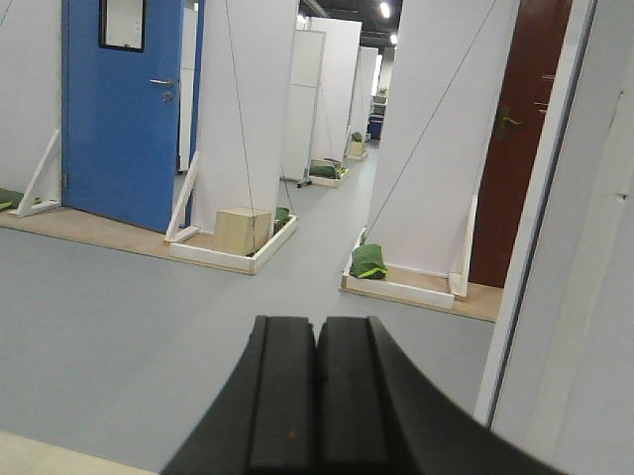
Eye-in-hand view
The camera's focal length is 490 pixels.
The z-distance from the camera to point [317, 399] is 8.8 centimetres.
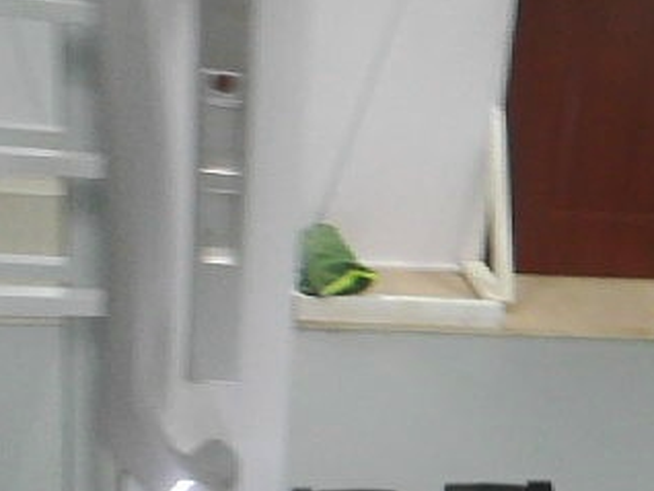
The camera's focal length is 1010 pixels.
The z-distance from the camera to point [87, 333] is 49.4 centimetres.
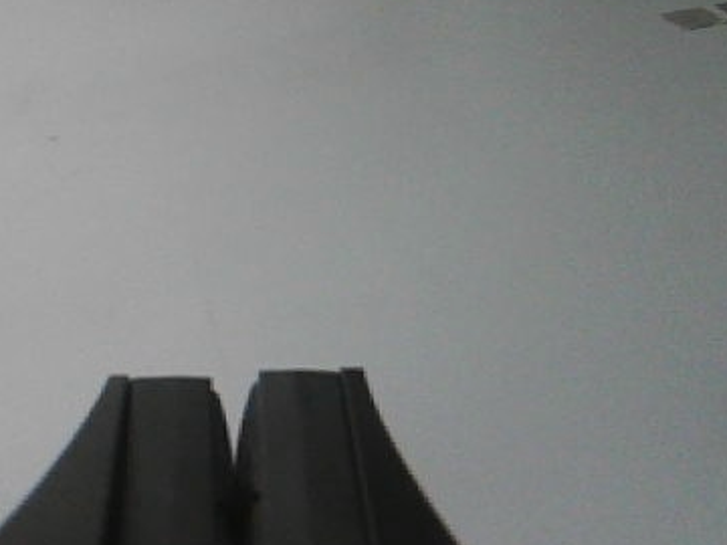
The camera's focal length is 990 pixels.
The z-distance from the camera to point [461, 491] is 130.3 centimetres.
